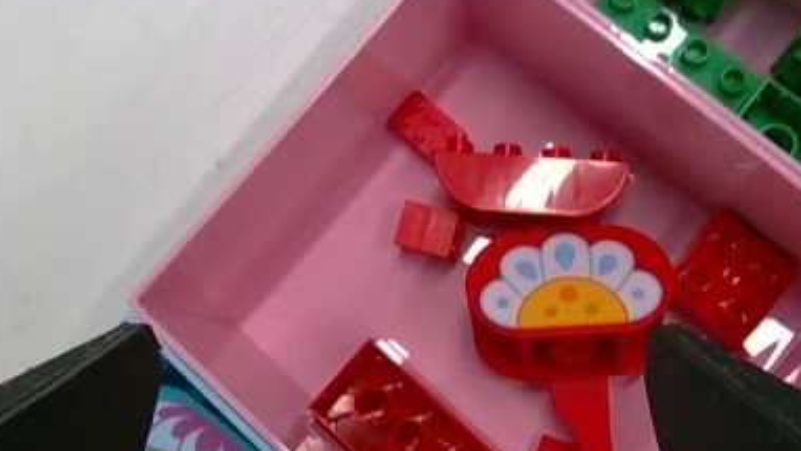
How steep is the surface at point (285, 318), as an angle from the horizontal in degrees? 2°
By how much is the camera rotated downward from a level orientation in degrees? 76°
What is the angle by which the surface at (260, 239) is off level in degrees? 89°
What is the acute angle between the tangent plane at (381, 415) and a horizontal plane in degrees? 4°
